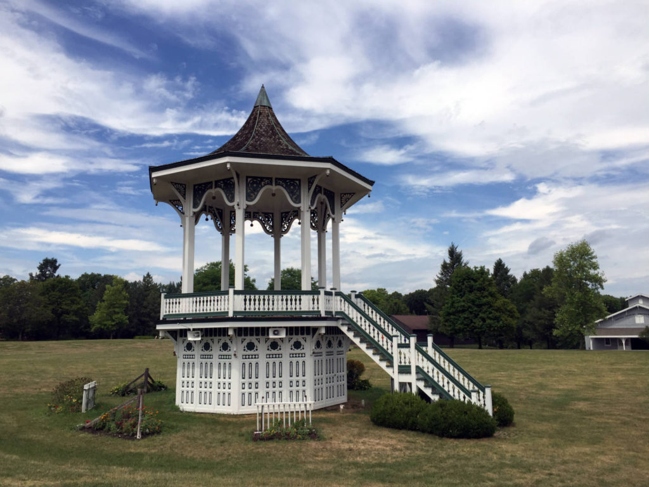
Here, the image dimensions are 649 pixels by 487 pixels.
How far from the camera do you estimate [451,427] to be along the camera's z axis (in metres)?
15.2

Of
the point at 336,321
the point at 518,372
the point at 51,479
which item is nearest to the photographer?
the point at 51,479

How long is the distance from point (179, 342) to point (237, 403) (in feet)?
12.5

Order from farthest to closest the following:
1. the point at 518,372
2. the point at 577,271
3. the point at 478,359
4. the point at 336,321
the point at 577,271 → the point at 478,359 → the point at 518,372 → the point at 336,321

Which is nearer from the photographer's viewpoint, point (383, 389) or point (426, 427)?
point (426, 427)

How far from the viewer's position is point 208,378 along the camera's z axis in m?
19.7

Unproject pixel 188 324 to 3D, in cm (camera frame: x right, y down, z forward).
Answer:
(-529, 314, 1897)

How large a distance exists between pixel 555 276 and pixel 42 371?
57297 millimetres

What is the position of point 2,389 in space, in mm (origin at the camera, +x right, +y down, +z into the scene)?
(-17956, 8120, 27219)

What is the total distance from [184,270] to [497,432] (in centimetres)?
1386

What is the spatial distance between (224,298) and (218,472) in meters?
7.76

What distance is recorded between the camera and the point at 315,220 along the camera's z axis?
24141 millimetres

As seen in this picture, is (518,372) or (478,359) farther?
(478,359)

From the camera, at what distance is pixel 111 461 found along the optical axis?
12953mm

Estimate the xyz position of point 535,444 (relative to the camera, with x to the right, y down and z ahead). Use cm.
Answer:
(638, 605, 1471)

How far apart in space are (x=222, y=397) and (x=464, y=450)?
9.75 metres

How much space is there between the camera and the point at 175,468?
40.5 ft

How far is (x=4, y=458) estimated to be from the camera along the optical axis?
13.1m

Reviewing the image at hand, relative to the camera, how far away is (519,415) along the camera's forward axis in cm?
1948

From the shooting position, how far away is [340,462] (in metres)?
12.8

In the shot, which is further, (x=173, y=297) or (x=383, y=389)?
(x=383, y=389)

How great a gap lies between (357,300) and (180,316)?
23.9ft

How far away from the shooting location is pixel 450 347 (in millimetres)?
75750
